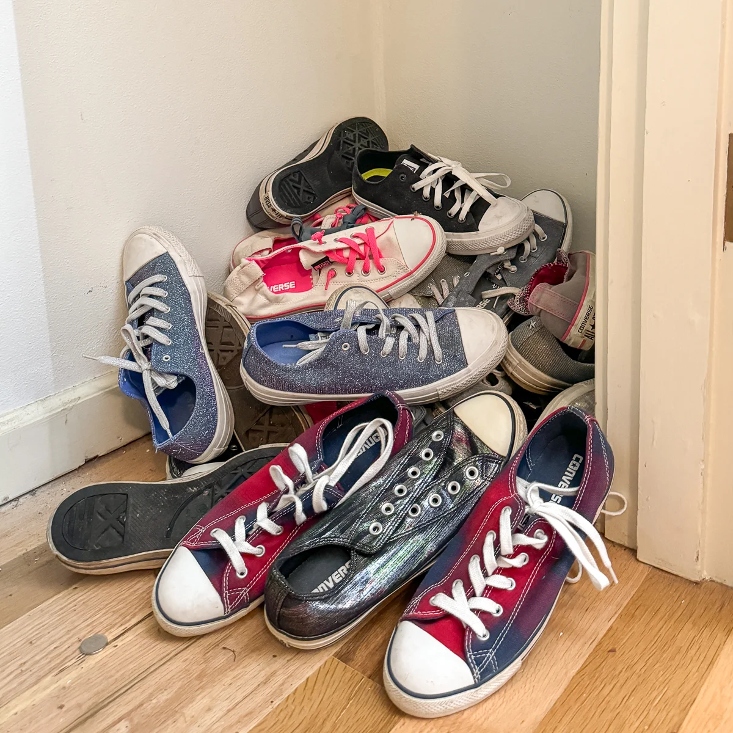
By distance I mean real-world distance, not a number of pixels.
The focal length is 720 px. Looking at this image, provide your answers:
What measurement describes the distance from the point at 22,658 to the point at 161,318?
52cm

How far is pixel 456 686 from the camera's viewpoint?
2.33 feet

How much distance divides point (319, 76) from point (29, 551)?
0.98 m

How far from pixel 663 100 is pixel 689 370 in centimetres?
28

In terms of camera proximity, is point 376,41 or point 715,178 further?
point 376,41

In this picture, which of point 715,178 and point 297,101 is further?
point 297,101

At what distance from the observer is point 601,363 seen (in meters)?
0.87

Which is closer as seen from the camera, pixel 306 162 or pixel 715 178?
pixel 715 178

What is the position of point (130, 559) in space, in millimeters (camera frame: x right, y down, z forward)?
(-304, 248, 924)

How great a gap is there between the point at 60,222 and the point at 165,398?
31 cm

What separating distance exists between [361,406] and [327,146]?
626mm

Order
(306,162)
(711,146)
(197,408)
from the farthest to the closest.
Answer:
(306,162) → (197,408) → (711,146)

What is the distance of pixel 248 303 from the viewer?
1241mm

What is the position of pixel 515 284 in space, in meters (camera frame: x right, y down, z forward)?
(0.25, -0.14, 1.22)

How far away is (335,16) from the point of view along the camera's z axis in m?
1.38

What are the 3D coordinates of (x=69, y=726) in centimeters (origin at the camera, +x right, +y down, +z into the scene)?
(-31, 37, 74)

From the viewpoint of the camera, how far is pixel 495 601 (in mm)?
771

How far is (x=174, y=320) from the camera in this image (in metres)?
1.13

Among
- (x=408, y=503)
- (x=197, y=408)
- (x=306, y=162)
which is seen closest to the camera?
(x=408, y=503)

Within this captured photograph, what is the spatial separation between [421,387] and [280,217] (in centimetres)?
48

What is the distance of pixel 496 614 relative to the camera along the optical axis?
29.7 inches

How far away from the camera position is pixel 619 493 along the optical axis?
883 millimetres

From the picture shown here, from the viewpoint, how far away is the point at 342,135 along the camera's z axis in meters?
1.38
